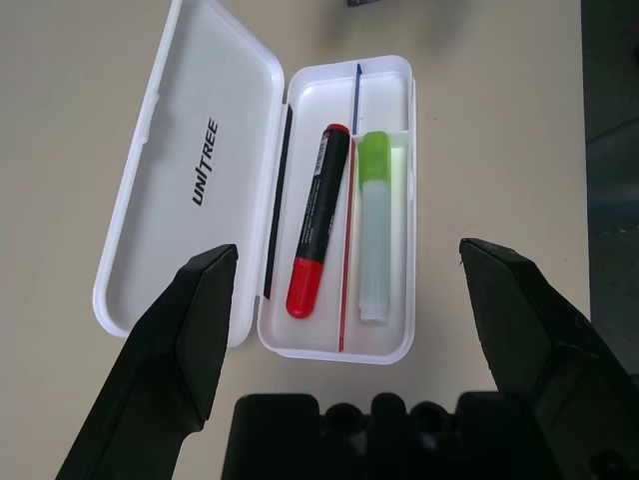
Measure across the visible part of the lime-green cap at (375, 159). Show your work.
True size ≈ 1.9 cm
Edge pixels: (358, 159), (389, 159)
Apparent size = 389 - 358 = 31 px
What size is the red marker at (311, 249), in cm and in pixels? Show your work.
True size ≈ 12.6 cm
Edge pixels: (297, 317), (338, 124)
Apparent size = √((338 - 297)² + (317 - 124)²) = 197 px
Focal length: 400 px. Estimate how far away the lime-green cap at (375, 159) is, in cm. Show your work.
Depth = focal length · true size / apparent size = 400 · 1.9 / 31 = 24.5 cm
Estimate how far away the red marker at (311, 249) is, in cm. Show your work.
Depth = focal length · true size / apparent size = 400 · 12.6 / 197 = 25.6 cm
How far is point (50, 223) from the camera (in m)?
0.310
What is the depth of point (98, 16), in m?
0.389
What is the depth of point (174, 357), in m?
0.080
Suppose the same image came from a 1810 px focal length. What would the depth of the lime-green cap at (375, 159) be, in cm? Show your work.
Depth = focal length · true size / apparent size = 1810 · 1.9 / 31 = 110.9 cm
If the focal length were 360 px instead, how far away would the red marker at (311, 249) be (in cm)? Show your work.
Depth = focal length · true size / apparent size = 360 · 12.6 / 197 = 23.0 cm
